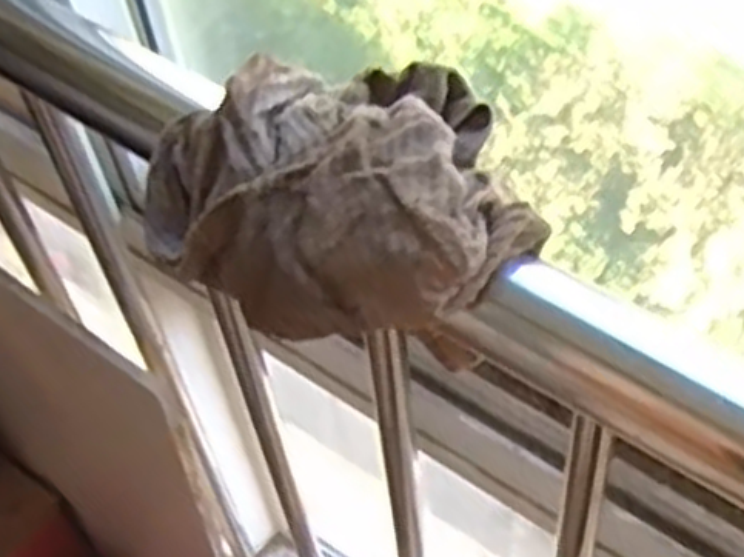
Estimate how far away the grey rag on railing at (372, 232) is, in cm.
49.2
